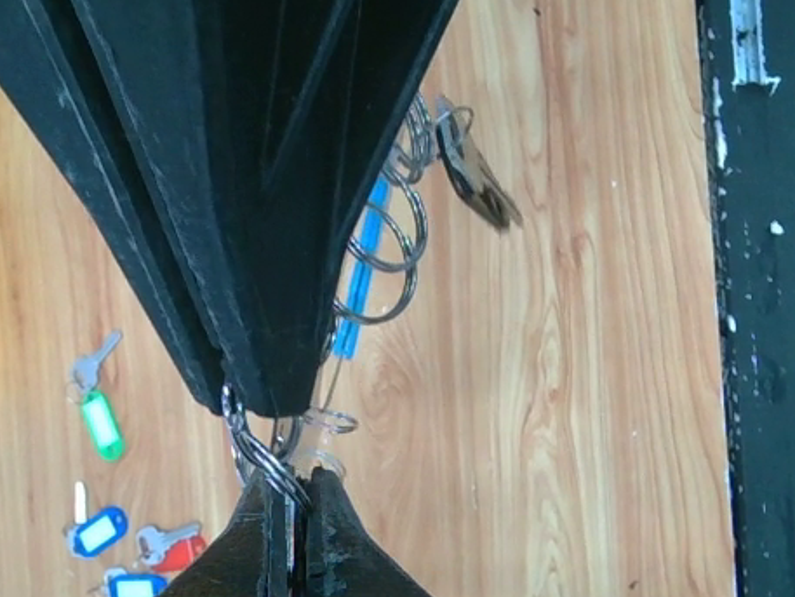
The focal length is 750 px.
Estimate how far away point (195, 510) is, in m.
0.474
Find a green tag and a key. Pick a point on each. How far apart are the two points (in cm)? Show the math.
Green tag: pixel (100, 416), depth ≈ 50.1 cm
Key: pixel (84, 368), depth ≈ 50.9 cm
Offset across the image ≈ 3.5 cm
Depth offset = 50.9 - 50.1 = 0.8 cm
Total distance = √(offset across the image² + depth offset²) = √(3.5² + 0.8²) = 3.6 cm
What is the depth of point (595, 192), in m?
0.359
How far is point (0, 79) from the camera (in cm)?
9.3
